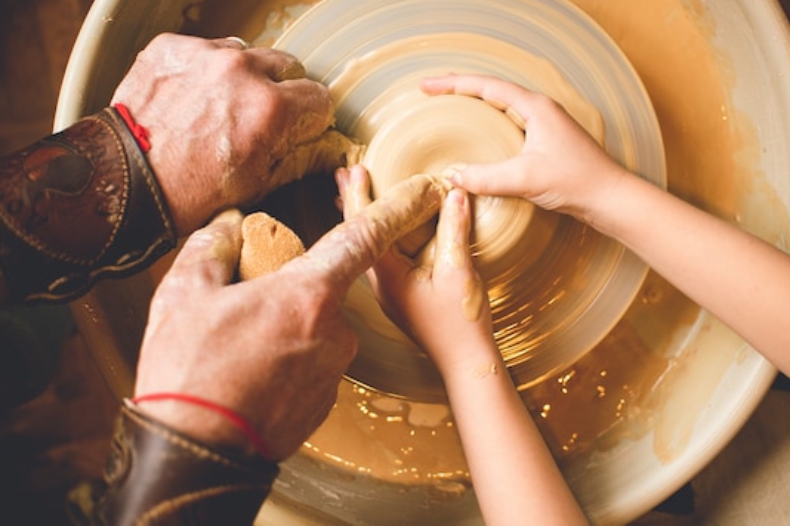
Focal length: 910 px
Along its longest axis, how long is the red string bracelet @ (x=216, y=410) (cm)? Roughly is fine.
6
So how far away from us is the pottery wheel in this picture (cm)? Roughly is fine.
52
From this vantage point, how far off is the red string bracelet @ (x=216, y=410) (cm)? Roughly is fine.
39
